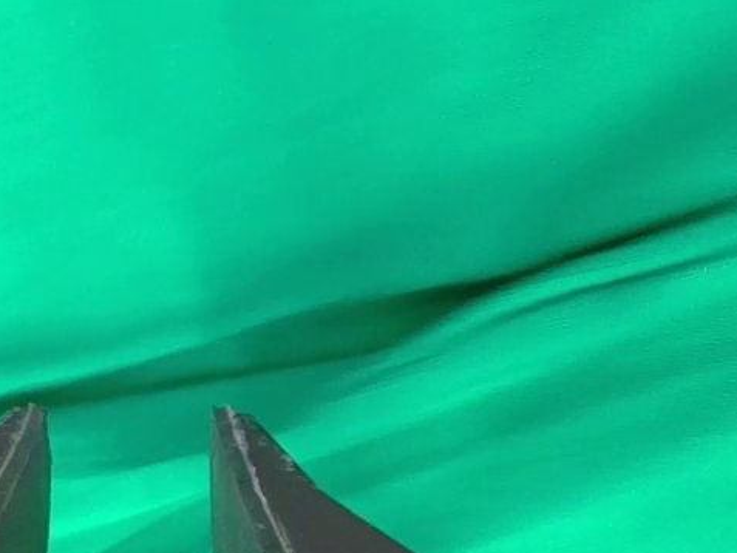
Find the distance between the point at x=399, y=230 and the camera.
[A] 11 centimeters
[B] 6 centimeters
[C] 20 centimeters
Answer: C
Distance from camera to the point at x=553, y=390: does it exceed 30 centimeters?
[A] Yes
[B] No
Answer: B
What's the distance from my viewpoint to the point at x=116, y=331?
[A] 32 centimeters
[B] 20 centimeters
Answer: B
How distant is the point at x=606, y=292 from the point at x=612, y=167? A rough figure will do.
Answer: 2 centimeters
